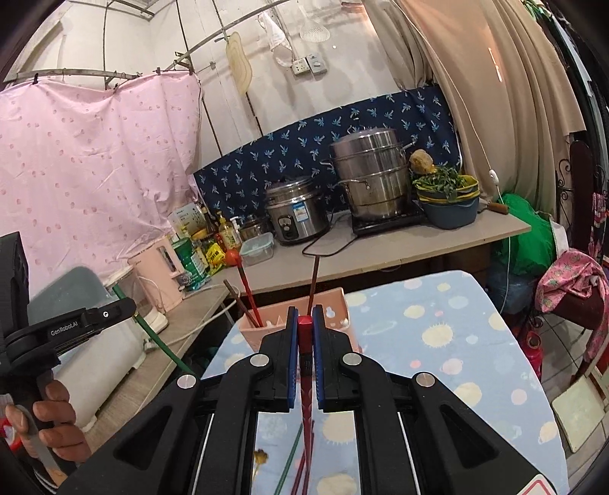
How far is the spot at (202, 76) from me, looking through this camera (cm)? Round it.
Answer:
approx. 105 cm
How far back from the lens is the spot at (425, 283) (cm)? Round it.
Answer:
approx. 54 cm
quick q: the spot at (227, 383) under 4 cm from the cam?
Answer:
no
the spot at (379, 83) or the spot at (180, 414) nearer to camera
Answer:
the spot at (180, 414)
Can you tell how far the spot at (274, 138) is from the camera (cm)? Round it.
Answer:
approx. 109 cm
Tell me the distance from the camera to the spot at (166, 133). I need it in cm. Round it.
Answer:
approx. 96 cm
